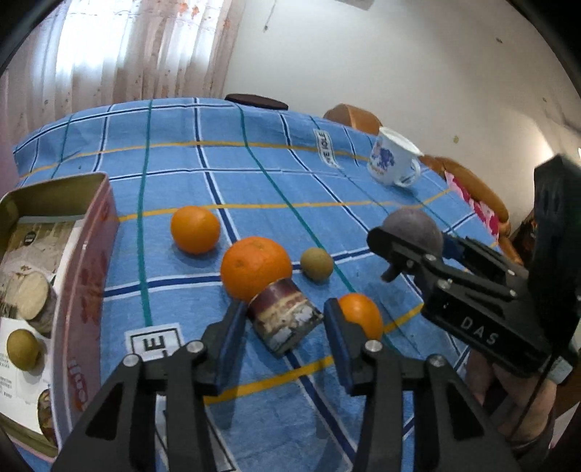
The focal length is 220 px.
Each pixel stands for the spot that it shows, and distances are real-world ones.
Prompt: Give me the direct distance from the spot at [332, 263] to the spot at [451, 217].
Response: Around 34.4 centimeters, point to point.

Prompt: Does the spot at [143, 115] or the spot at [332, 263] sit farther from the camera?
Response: The spot at [143, 115] is the more distant one.

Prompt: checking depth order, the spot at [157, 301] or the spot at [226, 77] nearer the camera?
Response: It looks like the spot at [157, 301] is nearer.

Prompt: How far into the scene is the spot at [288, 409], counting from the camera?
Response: Approximately 10.0 centimeters.

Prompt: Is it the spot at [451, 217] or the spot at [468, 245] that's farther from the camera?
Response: The spot at [451, 217].

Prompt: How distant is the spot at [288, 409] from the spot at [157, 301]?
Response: Just about 10.4 centimeters.

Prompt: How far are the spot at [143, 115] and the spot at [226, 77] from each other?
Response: Around 228.8 centimeters, point to point.

